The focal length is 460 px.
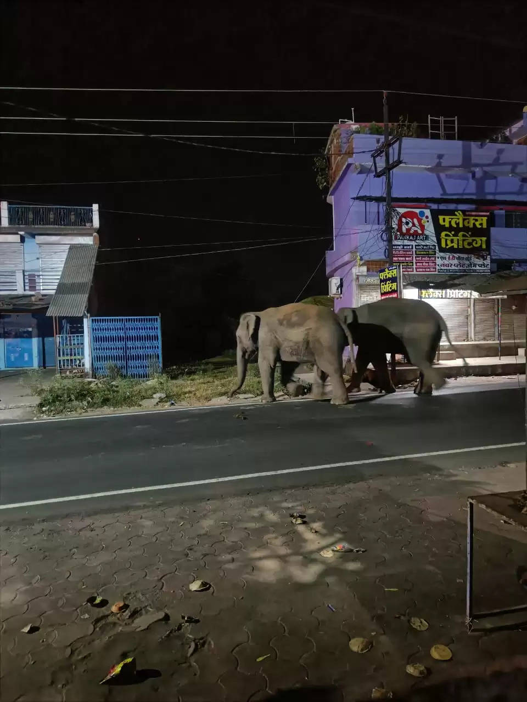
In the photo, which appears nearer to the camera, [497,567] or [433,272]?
[497,567]

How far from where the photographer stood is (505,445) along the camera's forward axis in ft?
24.2

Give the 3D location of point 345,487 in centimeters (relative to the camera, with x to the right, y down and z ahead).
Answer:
(99, 165, 554)

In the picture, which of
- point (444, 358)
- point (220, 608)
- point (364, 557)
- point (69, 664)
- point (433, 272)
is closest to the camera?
point (69, 664)

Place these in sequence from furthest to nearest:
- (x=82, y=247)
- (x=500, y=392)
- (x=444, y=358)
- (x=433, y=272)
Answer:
1. (x=82, y=247)
2. (x=433, y=272)
3. (x=444, y=358)
4. (x=500, y=392)

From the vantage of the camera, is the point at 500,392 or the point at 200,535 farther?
the point at 500,392

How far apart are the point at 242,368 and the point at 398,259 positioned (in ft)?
45.8

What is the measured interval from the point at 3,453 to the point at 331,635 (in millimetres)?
6939

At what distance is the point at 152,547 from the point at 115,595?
31.5 inches

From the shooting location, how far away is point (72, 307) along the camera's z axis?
1880 cm

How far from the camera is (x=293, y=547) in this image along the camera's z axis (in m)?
4.00

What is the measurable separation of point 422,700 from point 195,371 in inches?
701

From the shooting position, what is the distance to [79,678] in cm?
246

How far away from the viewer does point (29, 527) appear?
4598 mm

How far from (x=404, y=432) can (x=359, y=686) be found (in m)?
6.30

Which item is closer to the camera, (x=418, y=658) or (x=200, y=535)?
(x=418, y=658)

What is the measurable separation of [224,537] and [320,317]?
3.58 meters

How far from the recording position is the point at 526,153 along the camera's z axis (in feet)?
70.4

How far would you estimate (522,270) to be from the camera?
765 inches

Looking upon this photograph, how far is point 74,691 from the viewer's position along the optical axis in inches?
93.4

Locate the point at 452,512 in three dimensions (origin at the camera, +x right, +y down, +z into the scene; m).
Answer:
(1.93, 1.65, 4.68)

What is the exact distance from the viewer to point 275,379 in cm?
1462

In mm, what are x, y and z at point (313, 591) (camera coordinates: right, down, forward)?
(356, 1725, 3289)
